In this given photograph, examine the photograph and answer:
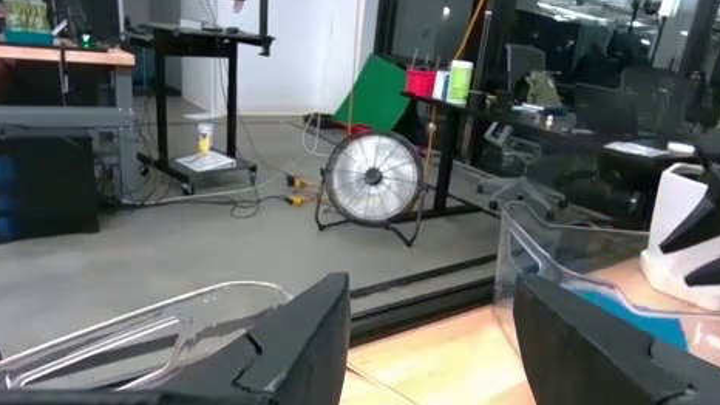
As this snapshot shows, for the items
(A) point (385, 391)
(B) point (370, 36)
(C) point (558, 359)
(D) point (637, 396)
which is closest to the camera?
(D) point (637, 396)

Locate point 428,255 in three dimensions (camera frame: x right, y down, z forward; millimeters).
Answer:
(321, 249, 2312)

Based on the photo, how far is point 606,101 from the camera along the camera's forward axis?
2.330m

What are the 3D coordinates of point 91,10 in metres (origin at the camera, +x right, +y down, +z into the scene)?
(-1.158, -0.831, 2.228)

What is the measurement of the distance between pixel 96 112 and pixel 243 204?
2.732 feet

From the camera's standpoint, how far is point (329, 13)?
424.7 cm

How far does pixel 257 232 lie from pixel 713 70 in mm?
2570

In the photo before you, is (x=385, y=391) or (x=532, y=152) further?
(x=532, y=152)

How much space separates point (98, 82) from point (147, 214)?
0.654 metres

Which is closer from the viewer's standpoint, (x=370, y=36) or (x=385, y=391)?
(x=385, y=391)

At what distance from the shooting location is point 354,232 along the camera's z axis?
99.40 inches

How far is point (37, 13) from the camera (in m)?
1.947

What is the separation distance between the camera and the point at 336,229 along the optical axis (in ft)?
8.346

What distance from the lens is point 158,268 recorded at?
2027mm

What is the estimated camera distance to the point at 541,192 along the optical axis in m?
2.993

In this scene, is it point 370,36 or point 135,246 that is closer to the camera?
point 135,246

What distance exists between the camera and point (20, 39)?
6.012 ft

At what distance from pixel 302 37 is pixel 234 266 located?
106.31 inches

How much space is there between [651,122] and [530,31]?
1.409 m

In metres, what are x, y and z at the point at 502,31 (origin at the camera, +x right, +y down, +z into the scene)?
(1.025, -1.221, 3.565)

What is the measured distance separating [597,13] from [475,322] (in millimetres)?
3406

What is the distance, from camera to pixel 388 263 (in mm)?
2218

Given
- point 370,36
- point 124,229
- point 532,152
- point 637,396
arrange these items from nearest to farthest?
point 637,396 → point 124,229 → point 532,152 → point 370,36
